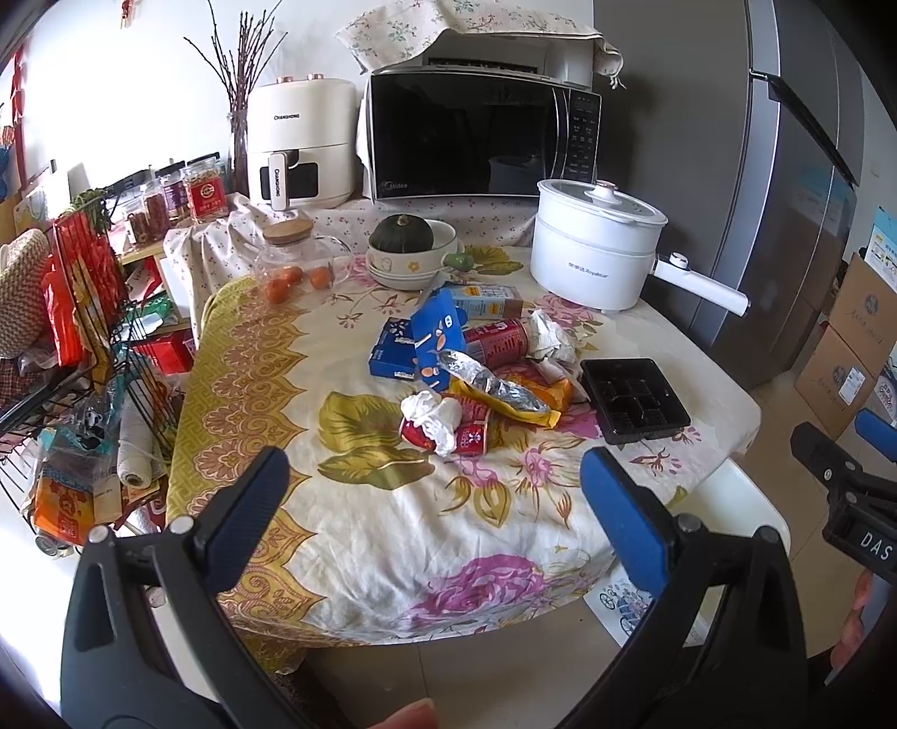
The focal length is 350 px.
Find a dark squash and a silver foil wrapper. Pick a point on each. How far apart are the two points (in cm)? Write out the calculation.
Dark squash: pixel (400, 234), depth ~ 51.7 cm
Silver foil wrapper: pixel (459, 365), depth ~ 31.9 cm
Offset in the image plane ~ 21.2 cm
Depth offset = 51.7 - 31.9 = 19.8 cm
Total distance = sqrt(offset in the image plane**2 + depth offset**2) = sqrt(21.2**2 + 19.8**2) = 29.0 cm
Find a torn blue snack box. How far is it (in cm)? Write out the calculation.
Position in the image: (391, 360)
Edge pixels: (374, 346), (414, 350)
Size in pixels = sqrt((414 - 374)**2 + (350 - 346)**2) = 40 px
Actual size ~ 4.9 cm
Depth = focal length * actual size / size in pixels = 350 * 4.9 / 40 = 42.9 cm
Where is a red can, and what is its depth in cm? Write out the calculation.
Position in the image: (499, 342)
Edge pixels: (491, 323), (502, 364)
Size in pixels = sqrt((502 - 491)**2 + (364 - 323)**2) = 42 px
Actual size ~ 5.0 cm
Depth = focal length * actual size / size in pixels = 350 * 5.0 / 42 = 41.7 cm
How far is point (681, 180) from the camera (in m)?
0.51
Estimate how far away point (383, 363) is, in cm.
39.6
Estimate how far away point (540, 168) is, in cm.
58.4
